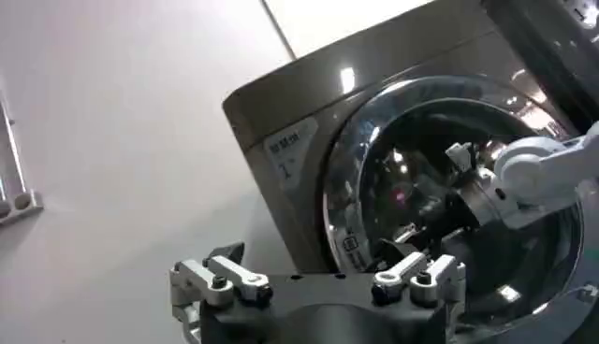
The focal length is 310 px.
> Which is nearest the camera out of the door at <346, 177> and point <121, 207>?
door at <346, 177>
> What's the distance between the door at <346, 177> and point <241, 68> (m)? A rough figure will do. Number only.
0.96
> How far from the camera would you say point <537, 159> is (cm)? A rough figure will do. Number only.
41
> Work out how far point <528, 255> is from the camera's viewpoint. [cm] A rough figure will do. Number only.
60
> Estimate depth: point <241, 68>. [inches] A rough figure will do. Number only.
53
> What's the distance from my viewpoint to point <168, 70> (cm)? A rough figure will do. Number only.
134
